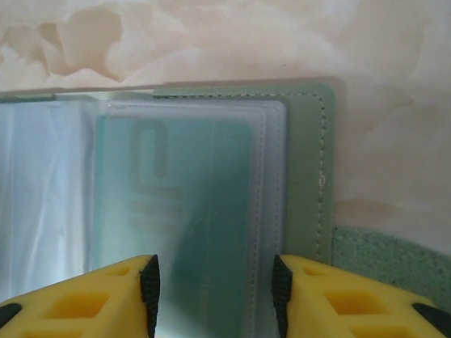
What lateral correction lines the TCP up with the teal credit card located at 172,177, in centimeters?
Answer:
Left: 1.4 cm.
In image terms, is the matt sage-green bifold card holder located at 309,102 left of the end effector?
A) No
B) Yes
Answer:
A
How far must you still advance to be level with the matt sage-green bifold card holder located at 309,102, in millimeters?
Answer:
23 mm.
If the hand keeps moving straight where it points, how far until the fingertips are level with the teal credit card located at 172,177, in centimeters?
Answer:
1.9 cm.
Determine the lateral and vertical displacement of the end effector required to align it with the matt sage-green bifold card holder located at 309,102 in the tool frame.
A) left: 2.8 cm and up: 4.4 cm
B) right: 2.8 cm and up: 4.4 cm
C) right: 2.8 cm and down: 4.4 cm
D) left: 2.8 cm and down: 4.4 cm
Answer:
B
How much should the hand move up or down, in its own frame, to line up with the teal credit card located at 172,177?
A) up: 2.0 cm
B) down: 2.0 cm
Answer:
A
